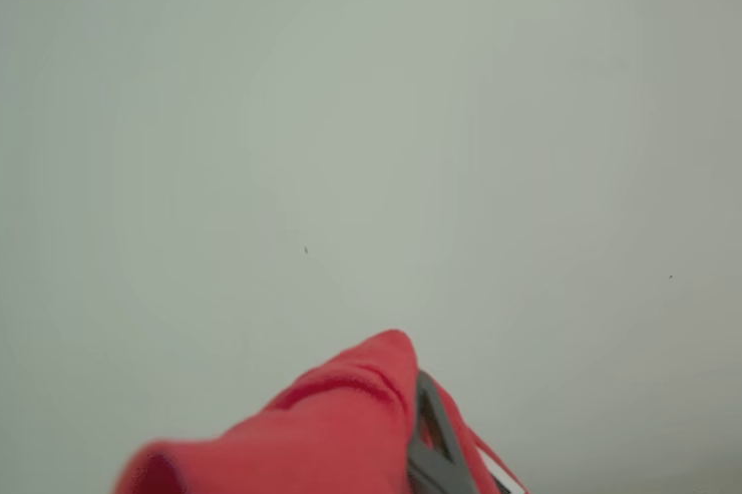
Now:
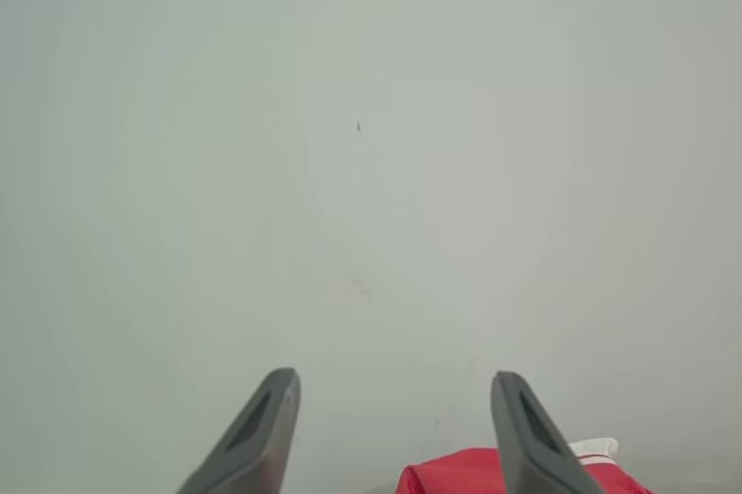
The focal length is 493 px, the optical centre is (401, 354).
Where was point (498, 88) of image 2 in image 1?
[410, 210]
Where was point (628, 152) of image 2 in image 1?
[523, 234]
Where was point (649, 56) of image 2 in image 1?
[520, 162]
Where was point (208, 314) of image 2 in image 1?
[214, 424]
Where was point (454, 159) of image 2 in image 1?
[388, 267]
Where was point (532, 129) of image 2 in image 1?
[443, 233]
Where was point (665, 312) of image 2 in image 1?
[590, 348]
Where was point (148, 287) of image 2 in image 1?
[164, 411]
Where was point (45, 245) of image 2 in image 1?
[79, 395]
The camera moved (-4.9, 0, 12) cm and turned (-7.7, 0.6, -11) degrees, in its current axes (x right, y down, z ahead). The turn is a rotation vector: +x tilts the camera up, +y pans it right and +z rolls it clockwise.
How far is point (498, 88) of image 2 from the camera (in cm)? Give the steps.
Match in image 1: (410, 210)
Lens distortion: small
With the camera's turn undone = (410, 210) rotated by (7.7, -0.6, 11) degrees = (440, 139)
Parallax in x = 440 - 498 = -58 px
Pixels from centre = 440 - 401 = 39 px
Depth = (focal length * move right - pixels from centre * move ahead) / parallax = (493 * (-4.9) - 39 * 12) / (-58) = (-2415.7 - 468) / (-58) = -2883.7 / (-58) = 49.7 cm
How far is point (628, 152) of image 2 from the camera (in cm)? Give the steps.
Match in image 1: (523, 234)
Lens distortion: small
With the camera's turn undone = (523, 234) rotated by (7.7, -0.6, 11) degrees = (550, 188)
Parallax in x = 550 - 628 = -78 px
Pixels from centre = 550 - 401 = 149 px
Depth = (focal length * move right - pixels from centre * move ahead) / parallax = (493 * (-4.9) - 149 * 12) / (-78) = (-2415.7 - 1788) / (-78) = -4203.7 / (-78) = 53.9 cm
